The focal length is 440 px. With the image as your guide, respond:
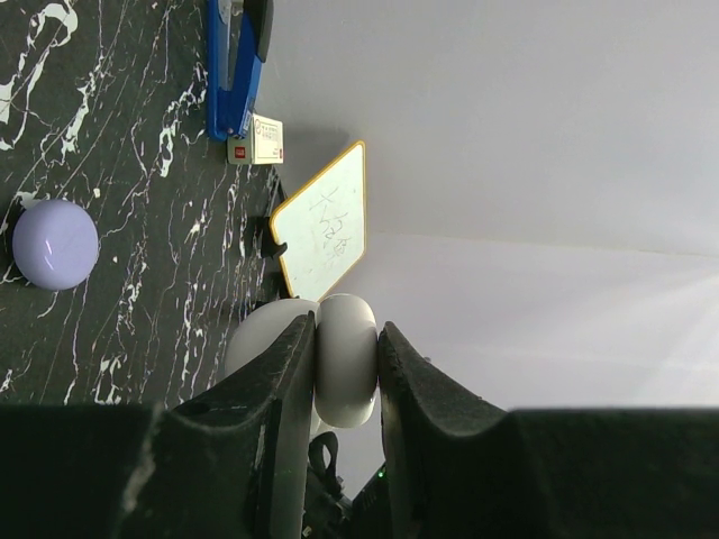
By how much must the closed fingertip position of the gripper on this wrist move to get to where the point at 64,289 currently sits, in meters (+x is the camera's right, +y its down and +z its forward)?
(-0.156, -0.010, 0.091)

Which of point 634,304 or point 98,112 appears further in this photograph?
point 634,304

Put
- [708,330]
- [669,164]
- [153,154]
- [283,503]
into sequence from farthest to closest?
[708,330] → [669,164] → [153,154] → [283,503]

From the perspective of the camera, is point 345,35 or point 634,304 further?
point 634,304

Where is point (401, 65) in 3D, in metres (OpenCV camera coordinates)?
(0.063, -0.257, 0.544)

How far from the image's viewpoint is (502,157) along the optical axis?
0.70 m

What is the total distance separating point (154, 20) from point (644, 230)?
0.89 meters

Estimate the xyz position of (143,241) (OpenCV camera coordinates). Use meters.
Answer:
(-0.163, -0.024, 0.343)

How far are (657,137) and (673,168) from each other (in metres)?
0.09

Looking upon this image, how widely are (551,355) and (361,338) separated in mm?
815

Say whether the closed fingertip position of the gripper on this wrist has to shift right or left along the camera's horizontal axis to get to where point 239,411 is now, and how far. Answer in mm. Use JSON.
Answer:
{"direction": "left", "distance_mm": 17}

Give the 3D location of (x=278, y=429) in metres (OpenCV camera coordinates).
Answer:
(-0.012, 0.027, 0.074)

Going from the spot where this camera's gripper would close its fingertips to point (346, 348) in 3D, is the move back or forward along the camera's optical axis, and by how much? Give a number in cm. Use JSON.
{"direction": "back", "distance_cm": 1.8}

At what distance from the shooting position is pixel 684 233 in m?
0.84

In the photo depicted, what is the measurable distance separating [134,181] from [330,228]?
1.445 ft

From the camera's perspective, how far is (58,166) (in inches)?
9.91

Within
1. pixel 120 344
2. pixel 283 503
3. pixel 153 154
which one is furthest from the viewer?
pixel 153 154

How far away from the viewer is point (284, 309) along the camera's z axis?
0.17m

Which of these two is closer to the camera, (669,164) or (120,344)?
(120,344)

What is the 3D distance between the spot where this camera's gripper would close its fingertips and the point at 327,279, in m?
0.69

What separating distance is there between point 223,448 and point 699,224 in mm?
1015

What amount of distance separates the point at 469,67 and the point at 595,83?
0.16m

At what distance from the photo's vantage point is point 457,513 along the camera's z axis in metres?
0.05

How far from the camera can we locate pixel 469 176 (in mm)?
753

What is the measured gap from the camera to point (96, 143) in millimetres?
281

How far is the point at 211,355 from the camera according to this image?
1.607ft

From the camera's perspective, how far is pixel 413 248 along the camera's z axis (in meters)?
0.95
